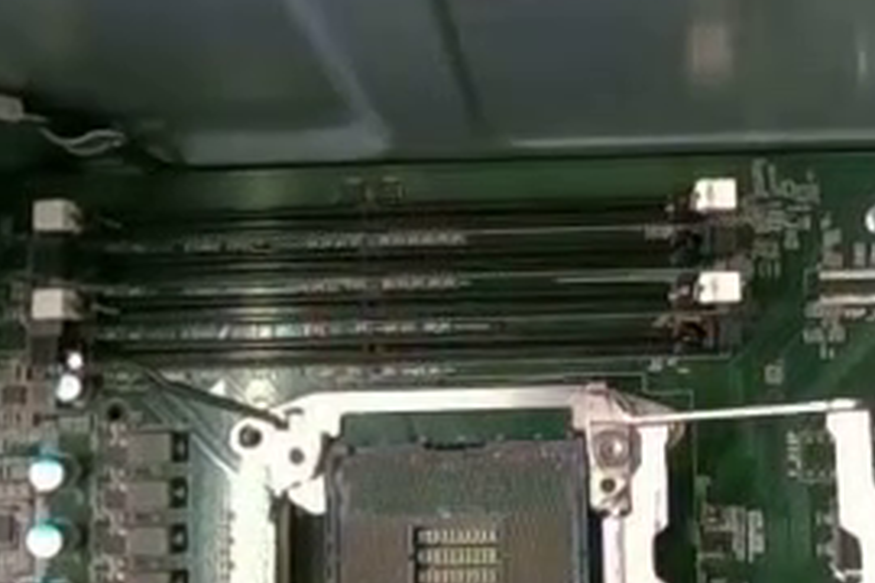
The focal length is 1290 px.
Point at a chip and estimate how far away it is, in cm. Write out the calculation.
Position in the image: (458, 545)
Opposite edges: (329, 560), (588, 552)
Size in the image = sqrt((588 - 329)^2 + (560 - 552)^2) = 259 px
Physical size ≈ 5.8 cm
Depth = focal length * physical size / size in the image = 1290 * 5.8 / 259 = 28.9 cm
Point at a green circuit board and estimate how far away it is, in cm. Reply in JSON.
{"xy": [834, 244], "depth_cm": 29.6}
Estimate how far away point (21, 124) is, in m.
0.272
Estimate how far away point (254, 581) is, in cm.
28.9
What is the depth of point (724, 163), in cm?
29.8
